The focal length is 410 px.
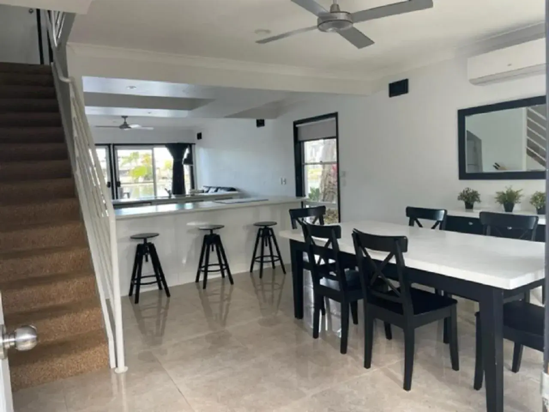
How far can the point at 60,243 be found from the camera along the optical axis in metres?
3.28

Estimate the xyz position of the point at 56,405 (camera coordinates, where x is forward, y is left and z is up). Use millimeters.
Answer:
(2379, 1256, -1148)

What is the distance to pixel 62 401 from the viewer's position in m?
2.42

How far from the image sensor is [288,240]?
5.75 metres

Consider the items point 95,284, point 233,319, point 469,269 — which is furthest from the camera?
point 233,319

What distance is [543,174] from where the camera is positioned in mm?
3709

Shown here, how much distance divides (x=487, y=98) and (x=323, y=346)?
3.03 m

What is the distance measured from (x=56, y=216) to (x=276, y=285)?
92.5 inches

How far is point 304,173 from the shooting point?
286 inches

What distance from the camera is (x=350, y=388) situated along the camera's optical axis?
8.05 feet

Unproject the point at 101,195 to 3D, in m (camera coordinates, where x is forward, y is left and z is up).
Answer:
(2.74, 1.15, 0.07)

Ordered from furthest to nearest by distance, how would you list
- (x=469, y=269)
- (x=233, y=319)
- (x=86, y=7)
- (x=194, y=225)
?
(x=194, y=225) → (x=233, y=319) → (x=86, y=7) → (x=469, y=269)

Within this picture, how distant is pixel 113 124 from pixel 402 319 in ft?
28.5

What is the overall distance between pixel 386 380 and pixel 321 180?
4631 mm

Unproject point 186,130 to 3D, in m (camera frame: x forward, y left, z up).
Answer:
(11.21, 2.38, 2.06)

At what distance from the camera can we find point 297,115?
714cm

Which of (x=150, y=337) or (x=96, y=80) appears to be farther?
(x=96, y=80)

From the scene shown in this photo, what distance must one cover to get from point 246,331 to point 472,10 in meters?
3.11

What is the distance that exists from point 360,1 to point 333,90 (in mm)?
2179

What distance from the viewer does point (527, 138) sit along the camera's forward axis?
3.84 metres

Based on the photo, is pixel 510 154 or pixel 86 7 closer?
pixel 86 7

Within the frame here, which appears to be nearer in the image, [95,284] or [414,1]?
[414,1]

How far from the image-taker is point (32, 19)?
18.7 ft
